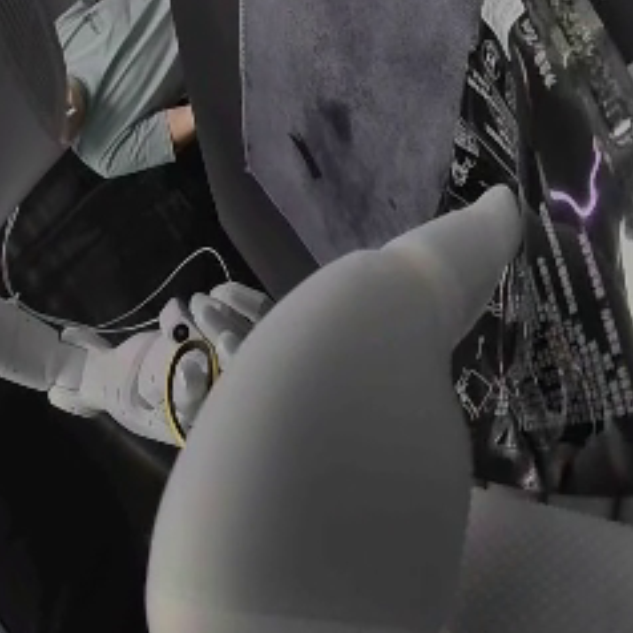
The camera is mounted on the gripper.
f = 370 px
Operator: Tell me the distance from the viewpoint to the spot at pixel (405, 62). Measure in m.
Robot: 0.147 meters.
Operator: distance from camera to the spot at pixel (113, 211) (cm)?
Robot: Somewhere near 144.5 centimeters.
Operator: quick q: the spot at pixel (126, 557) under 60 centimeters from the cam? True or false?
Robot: False
